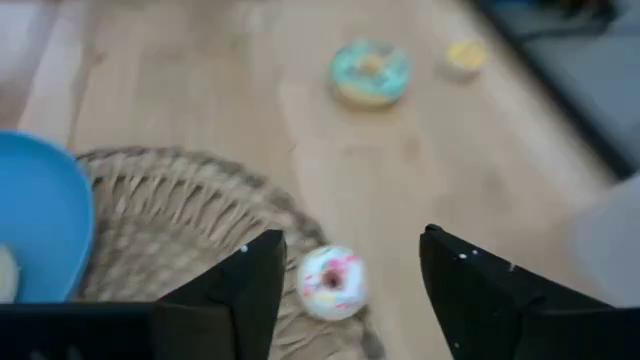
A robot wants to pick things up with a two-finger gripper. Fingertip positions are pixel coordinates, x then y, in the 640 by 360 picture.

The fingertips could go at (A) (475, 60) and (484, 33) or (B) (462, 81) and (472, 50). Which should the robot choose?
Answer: B

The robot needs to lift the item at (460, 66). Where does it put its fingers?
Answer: [[437, 53], [487, 73]]

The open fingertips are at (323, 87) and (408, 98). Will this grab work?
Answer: Yes

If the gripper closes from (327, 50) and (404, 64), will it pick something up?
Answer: No

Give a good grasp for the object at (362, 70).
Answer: [[326, 72], [407, 92]]

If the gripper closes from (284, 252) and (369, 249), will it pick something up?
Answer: No

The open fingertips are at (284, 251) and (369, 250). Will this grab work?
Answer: No

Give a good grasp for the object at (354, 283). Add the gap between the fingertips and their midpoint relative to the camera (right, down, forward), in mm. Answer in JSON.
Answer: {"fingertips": [[285, 266], [377, 306]], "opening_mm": 70, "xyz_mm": [6, 72, 227]}

